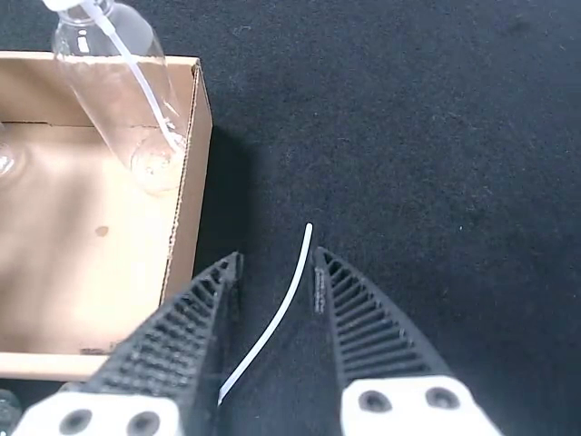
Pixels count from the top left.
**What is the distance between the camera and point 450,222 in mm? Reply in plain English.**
Roughly 217 millimeters.

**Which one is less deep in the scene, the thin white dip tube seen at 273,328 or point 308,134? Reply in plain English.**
The thin white dip tube seen at 273,328 is in front.

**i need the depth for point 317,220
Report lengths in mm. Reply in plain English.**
Roughly 221 millimeters.

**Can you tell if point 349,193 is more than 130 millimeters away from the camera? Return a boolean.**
True

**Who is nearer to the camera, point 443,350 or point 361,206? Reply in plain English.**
The nearer one is point 443,350.

